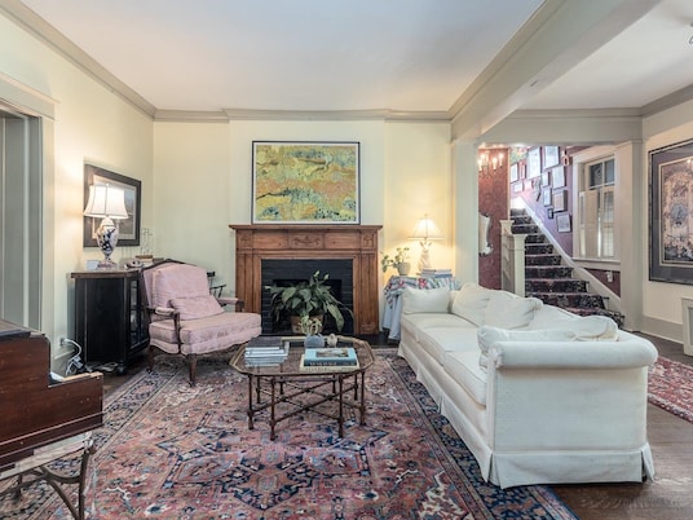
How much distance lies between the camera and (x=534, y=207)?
27.4 feet

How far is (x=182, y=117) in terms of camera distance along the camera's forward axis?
17.5 feet

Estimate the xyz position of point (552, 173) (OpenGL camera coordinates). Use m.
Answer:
(3.85, 1.61, -7.64)

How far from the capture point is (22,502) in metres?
1.88

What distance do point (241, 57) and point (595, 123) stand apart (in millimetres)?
4427

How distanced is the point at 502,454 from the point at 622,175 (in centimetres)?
502

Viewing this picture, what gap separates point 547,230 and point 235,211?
5.73m

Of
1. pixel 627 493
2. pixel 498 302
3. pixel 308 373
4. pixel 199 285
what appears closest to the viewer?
pixel 627 493

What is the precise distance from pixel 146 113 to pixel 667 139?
6.33 meters

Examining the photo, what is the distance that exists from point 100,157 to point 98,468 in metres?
3.15

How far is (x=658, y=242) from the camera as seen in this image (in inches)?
198

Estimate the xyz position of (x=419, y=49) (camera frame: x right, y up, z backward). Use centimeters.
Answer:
(65, 186, -364)

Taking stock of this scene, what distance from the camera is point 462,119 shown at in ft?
16.2

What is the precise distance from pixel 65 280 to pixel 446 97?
4.36 metres

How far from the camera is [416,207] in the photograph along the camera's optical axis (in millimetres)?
5476

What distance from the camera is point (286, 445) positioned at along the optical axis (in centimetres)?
240

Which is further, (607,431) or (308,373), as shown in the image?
(308,373)

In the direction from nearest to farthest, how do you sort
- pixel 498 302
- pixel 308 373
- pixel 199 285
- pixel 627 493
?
pixel 627 493 < pixel 308 373 < pixel 498 302 < pixel 199 285

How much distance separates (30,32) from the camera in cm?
319

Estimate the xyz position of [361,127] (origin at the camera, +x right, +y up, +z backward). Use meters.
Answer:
(0.20, 1.71, -5.31)

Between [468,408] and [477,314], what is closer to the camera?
[468,408]

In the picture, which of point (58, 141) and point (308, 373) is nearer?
point (308, 373)

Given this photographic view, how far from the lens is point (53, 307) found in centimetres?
352
